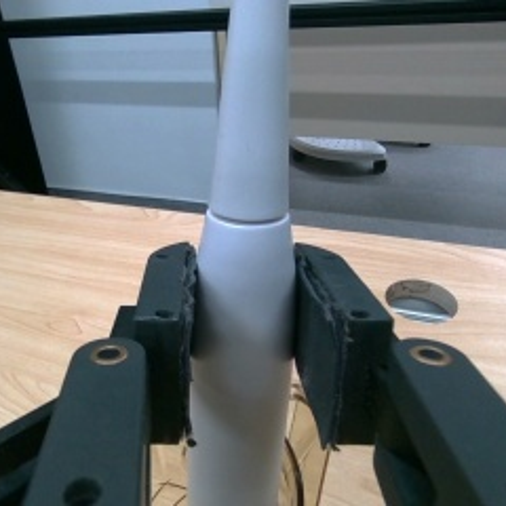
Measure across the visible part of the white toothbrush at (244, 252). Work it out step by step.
Actual size ≈ 1.8 cm
Opposite edges: (198, 251), (291, 255)
Size in the image = √((291 - 198)² + (255 - 251)²) = 93 px
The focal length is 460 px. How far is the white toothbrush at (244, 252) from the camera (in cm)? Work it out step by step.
Depth = focal length × actual size / size in the image = 460 × 1.8 / 93 = 8.9 cm
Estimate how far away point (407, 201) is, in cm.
150.5
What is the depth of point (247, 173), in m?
0.08
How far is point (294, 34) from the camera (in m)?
1.18
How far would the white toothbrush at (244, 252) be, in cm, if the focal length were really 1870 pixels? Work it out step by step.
Depth = focal length × actual size / size in the image = 1870 × 1.8 / 93 = 36.2 cm
